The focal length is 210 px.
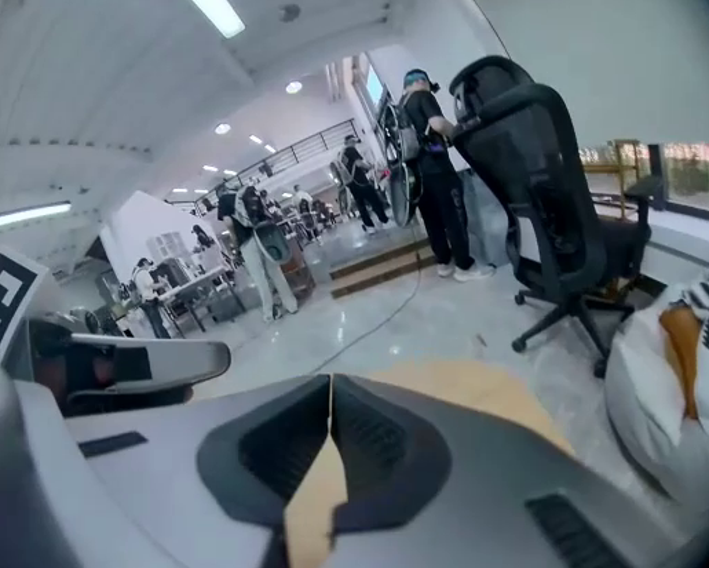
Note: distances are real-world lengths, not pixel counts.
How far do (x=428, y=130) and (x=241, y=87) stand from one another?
2425mm

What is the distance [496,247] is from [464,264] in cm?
31.3

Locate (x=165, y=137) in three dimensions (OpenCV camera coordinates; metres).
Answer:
(-2.622, -2.092, 1.821)

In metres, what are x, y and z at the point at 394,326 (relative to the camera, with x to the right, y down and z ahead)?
(0.289, 0.301, 1.481)

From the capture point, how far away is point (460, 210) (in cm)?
136.6

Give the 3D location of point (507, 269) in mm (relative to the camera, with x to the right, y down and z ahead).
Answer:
(1238, -104, 1509)

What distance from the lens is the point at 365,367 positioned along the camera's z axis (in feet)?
3.999

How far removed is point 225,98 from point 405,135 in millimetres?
2441

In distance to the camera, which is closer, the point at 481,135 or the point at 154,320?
the point at 481,135

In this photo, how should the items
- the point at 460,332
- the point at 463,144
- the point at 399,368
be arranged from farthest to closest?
the point at 460,332
the point at 463,144
the point at 399,368

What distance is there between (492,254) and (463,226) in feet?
1.288

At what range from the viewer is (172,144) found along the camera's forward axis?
1.911 metres

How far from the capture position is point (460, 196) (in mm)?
1339

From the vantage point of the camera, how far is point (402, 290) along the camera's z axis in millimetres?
1883

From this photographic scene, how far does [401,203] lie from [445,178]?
368 mm

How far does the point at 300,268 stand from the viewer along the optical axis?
2596 millimetres

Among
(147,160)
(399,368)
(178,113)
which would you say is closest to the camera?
(399,368)

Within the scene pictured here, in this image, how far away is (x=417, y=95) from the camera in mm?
1107

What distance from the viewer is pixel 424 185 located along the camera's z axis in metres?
1.400

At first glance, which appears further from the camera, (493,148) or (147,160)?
(147,160)

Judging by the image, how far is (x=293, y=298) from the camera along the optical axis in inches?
88.84

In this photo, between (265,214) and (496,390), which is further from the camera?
(265,214)

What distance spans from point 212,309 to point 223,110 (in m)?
2.955
